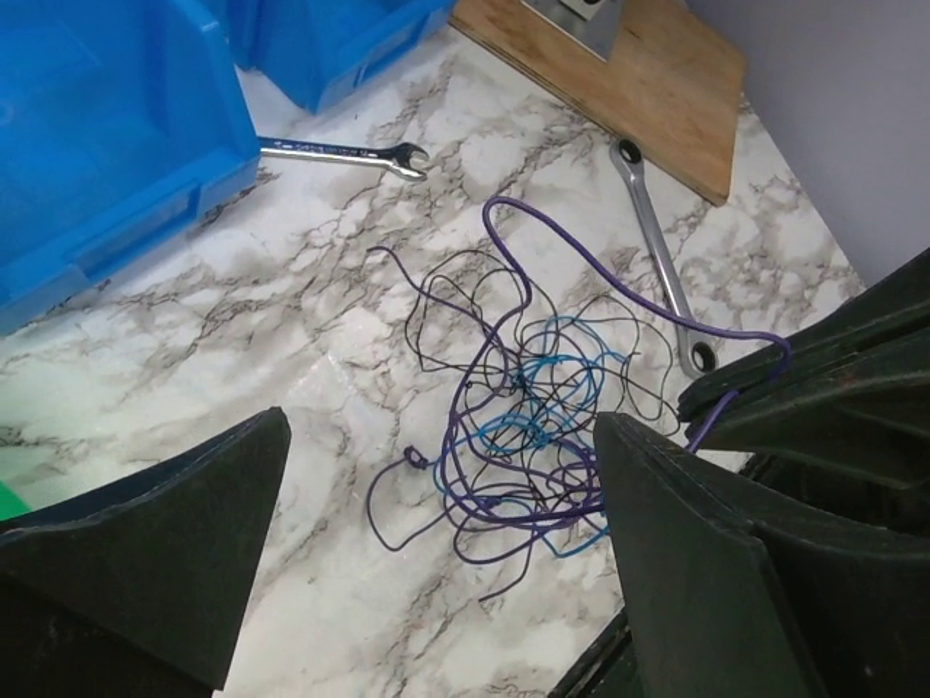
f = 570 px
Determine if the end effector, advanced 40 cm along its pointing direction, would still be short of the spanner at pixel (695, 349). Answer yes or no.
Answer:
no
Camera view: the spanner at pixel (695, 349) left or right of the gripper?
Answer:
right
